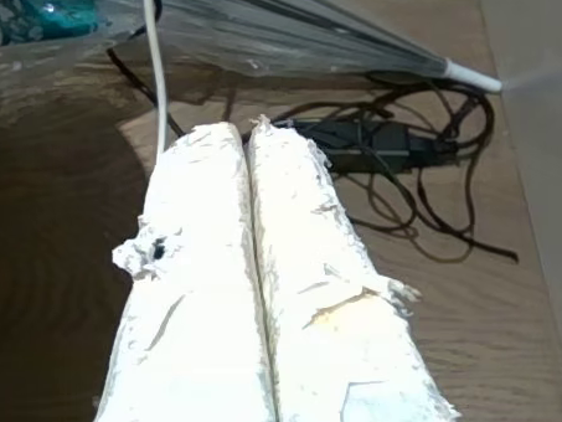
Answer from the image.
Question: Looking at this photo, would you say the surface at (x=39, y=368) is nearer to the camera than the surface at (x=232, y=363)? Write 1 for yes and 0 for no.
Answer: 0

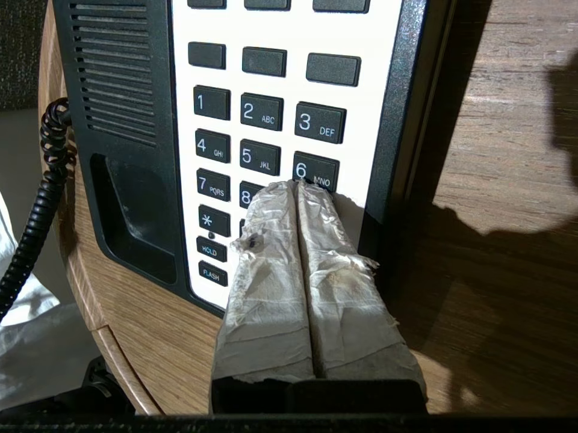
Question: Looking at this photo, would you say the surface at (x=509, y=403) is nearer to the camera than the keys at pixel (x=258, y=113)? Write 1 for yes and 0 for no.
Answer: 0

